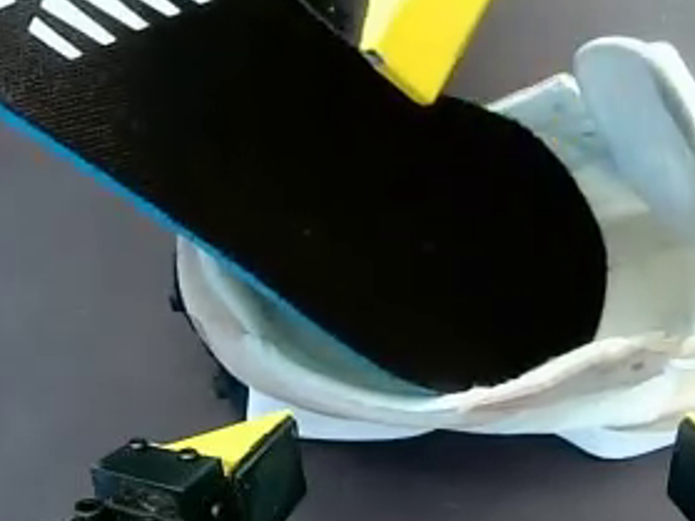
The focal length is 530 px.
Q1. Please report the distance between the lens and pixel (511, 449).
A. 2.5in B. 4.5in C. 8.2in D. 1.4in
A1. C.

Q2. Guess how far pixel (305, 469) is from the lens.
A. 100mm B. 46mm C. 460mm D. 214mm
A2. D.

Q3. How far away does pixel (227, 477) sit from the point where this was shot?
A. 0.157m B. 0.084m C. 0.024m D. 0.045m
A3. B.

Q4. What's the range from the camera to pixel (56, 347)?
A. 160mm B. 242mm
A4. B.

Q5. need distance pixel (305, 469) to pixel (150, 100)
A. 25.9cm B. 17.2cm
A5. B.

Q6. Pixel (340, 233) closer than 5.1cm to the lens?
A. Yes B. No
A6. B.

